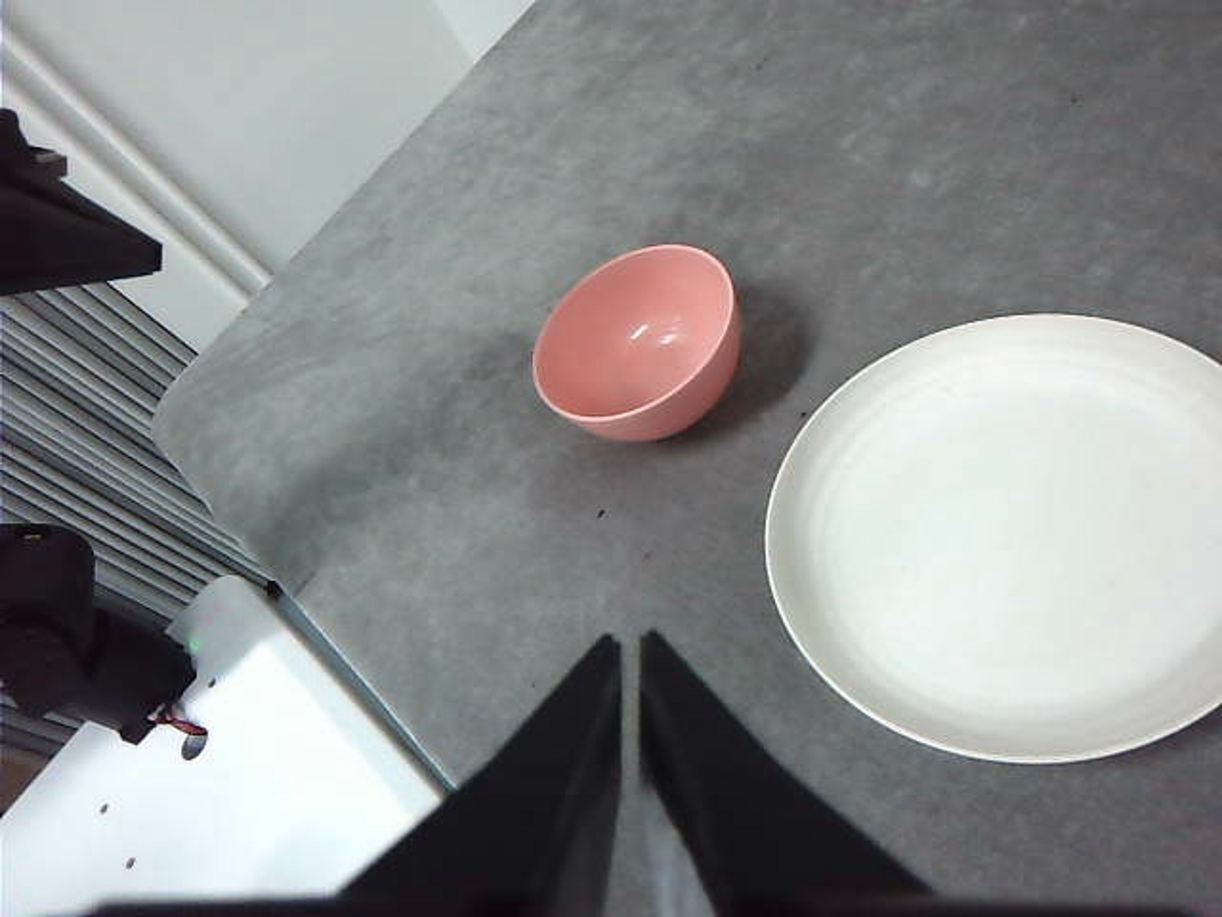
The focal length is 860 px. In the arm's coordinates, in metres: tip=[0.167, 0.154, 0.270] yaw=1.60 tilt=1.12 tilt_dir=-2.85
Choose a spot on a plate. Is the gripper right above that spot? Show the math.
Plate: at (995, 533)
Going straight down, the gripper lands: below the image
Gap right in the image ≈ 0.049 m
Gap up in the image ≈ 0.153 m
Image right, in the arm's axes = (cos(yaw), sin(yaw)) = (cos(1.60), sin(1.60)) = (-0.029, 1.000)
Image up, in the arm's axes = (-sin(yaw), cos(yaw)) = (-1.000, -0.029)
Move = gap right * image right + gap up * image up = 0.049 * (-0.029, 1.000) + 0.153 * (-1.000, -0.029) = (-0.154, 0.045) m
Goal = tip + move = (0.167, 0.154) + (-0.154, 0.045) = (0.013, 0.199) m
Distance to move = sqrt((-0.154)^2 + 0.045^2) = 0.160 m
Lined up (within 0.02 m)? 0.160 >= 0.02, so no
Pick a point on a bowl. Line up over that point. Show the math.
Bowl: at (638, 344)
Going straight down, the gripper lands: below the image
Gap right in the image ≈ -0.109 m
Gap up in the image ≈ 0.327 m
Image right, in the arm's axes = (cos(yaw), sin(yaw)) = (cos(1.60), sin(1.60)) = (-0.029, 1.000)
Image up, in the arm's axes = (-sin(yaw), cos(yaw)) = (-1.000, -0.029)
Move = gap right * image right + gap up * image up = -0.109 * (-0.029, 1.000) + 0.327 * (-1.000, -0.029) = (-0.324, -0.118) m
Goal = tip + move = (0.167, 0.154) + (-0.324, -0.118) = (-0.157, 0.036) m
Distance to move = sqrt((-0.324)^2 + (-0.118)^2) = 0.345 m
Lined up before moving (within 0.02 m)? 0.345 >= 0.02, so no
